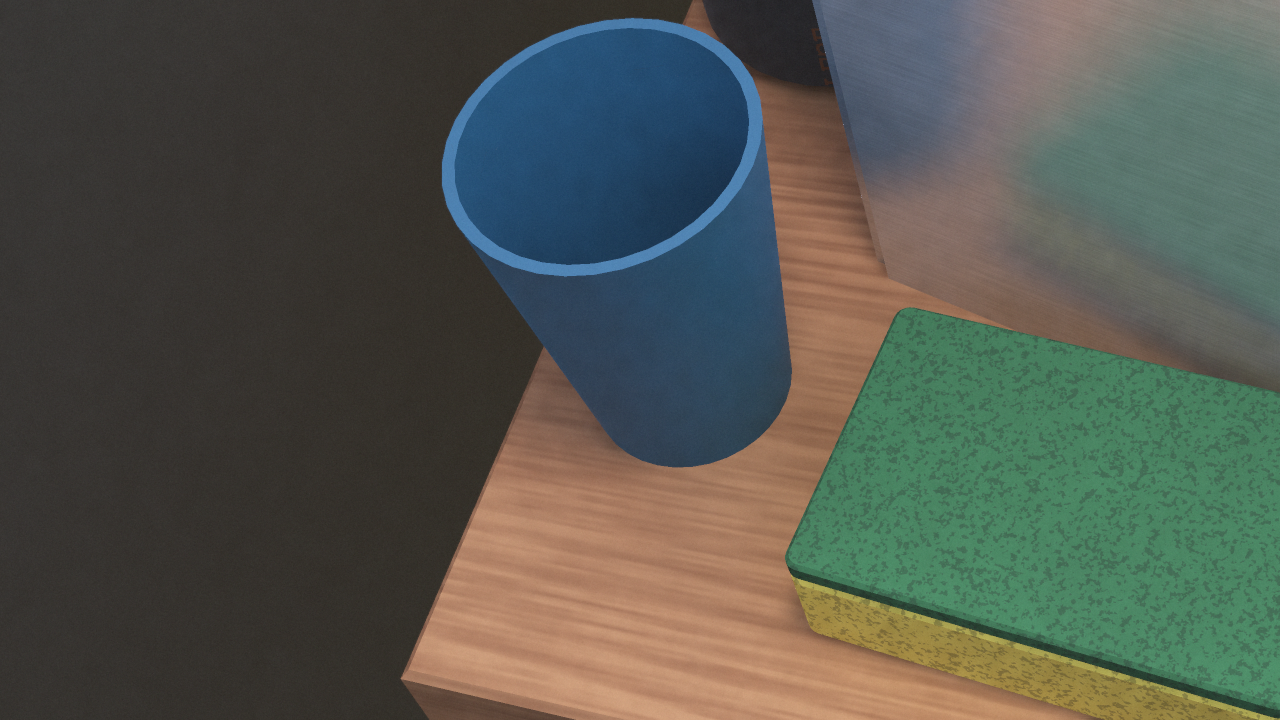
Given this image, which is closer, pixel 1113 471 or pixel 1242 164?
pixel 1242 164

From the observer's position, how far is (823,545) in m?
0.502

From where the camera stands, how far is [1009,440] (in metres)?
0.506

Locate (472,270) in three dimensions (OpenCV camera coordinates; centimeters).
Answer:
(-7.7, -4.1, 104.3)

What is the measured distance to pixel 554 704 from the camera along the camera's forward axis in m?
0.533

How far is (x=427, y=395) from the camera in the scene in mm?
1021

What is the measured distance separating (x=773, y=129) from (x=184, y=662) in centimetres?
37.3

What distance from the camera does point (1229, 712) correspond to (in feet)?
1.532

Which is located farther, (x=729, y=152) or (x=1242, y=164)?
(x=729, y=152)

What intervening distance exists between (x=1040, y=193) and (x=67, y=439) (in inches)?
15.75

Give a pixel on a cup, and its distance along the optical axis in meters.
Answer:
(619, 185), 0.554 meters

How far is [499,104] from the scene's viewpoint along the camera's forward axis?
52.1cm

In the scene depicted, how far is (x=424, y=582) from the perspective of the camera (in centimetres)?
104.6

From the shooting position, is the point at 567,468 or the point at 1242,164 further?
the point at 567,468

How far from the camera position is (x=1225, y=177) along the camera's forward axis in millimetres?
460

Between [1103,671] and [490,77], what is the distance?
190 millimetres

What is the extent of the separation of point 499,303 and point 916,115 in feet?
1.898

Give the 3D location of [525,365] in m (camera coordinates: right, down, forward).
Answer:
(-0.056, 0.003, 1.112)
